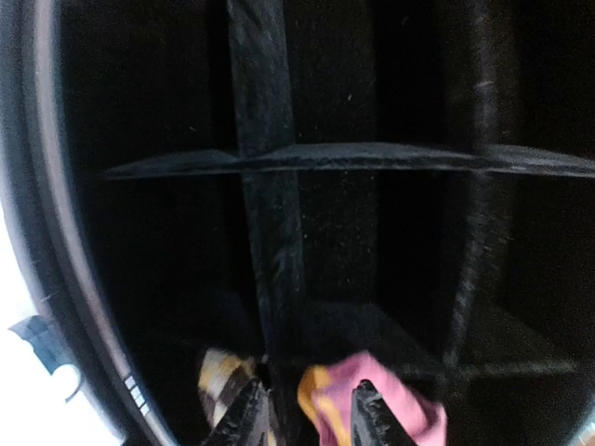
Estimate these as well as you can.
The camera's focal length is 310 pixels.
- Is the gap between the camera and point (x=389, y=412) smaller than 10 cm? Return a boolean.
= true
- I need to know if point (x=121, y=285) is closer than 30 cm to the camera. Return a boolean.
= true
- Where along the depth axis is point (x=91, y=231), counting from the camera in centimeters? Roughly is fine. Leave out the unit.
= 11
